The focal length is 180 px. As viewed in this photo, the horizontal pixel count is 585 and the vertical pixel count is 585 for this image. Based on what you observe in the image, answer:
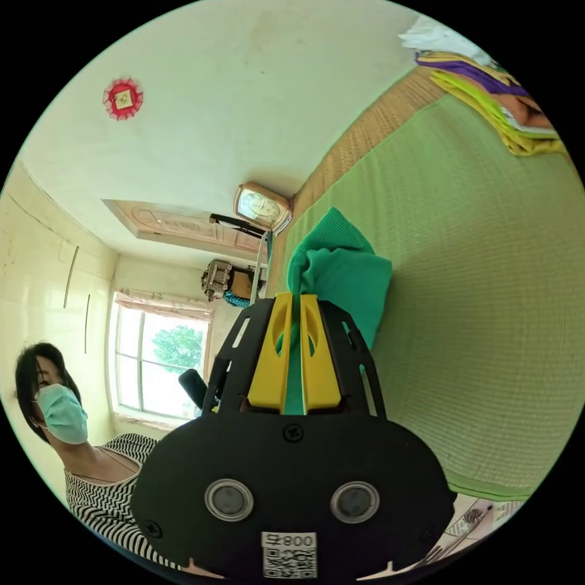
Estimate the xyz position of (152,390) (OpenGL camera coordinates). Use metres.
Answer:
(-3.130, -2.114, -2.767)

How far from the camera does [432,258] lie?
239mm

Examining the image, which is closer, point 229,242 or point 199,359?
point 229,242

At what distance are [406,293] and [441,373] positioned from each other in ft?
0.508

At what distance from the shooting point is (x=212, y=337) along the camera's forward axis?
315.0 centimetres

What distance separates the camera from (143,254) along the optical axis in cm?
251.3

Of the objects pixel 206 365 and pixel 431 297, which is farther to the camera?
pixel 206 365

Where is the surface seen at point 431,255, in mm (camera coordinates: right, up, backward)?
(240, 67, -243)

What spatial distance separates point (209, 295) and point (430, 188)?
2.717 m

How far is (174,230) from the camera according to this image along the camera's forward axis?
183.0 cm

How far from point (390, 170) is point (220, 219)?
1.425m

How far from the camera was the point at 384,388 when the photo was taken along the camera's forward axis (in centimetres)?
27.5

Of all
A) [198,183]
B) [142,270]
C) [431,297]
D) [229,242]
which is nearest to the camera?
[431,297]

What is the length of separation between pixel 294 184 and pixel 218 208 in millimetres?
702

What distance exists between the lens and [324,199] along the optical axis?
657 millimetres

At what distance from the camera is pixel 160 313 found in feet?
9.044

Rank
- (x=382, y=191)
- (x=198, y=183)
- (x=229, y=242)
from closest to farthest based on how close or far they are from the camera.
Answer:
(x=382, y=191) < (x=198, y=183) < (x=229, y=242)

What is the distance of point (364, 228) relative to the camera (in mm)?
424

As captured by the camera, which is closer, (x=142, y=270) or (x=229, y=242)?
(x=229, y=242)

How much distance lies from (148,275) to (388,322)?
388.4cm

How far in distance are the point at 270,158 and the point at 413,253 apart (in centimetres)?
87.2

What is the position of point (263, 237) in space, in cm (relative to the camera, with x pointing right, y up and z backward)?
(-23.8, 45.1, -140.0)

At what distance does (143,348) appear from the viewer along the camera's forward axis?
109.99 inches
